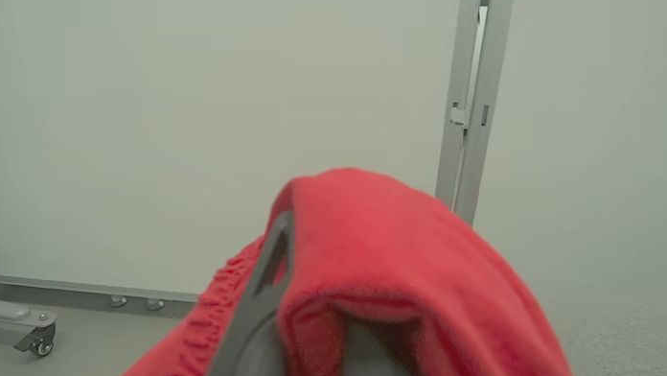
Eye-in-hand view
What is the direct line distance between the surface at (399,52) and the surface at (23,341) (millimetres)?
Around 853 mm.
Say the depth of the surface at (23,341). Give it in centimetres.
Close to 82.0 cm.
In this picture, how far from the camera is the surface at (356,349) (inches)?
Roughly 2.9 in from the viewpoint.
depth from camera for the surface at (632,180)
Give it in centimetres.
Somewhere near 82.5 cm.
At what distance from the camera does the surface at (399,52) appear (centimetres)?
That's 78.5 cm.
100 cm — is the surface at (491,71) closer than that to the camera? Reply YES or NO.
YES
